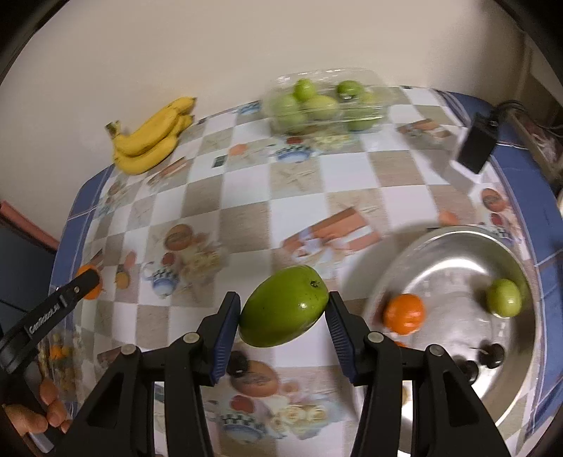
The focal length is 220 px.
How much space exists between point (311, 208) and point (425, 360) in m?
0.20

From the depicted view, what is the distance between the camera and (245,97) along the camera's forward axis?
0.36 metres

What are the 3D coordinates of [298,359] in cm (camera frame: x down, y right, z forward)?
(11.2, 1.8, 18.4)

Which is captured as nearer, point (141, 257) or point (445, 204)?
point (445, 204)

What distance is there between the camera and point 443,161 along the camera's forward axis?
0.22 meters

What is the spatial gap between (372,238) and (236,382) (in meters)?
0.21

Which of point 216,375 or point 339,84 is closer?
point 216,375

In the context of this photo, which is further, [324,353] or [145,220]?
[145,220]

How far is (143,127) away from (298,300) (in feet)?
1.51

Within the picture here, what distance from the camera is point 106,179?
0.43 m

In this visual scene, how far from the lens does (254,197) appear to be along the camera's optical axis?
26.6 centimetres

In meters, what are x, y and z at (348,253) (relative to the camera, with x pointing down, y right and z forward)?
(0.012, 0.070, 0.212)

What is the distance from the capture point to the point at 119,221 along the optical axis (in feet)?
1.08

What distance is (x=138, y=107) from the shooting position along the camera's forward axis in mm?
335

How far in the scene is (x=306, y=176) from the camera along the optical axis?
26.0 cm

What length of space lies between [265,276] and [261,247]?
0.03 metres

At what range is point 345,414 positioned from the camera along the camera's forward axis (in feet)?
0.49

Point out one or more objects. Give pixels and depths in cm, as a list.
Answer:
- shiny round metal tray (454, 253): 17.1 cm
- oval green mango (283, 311): 10.0 cm
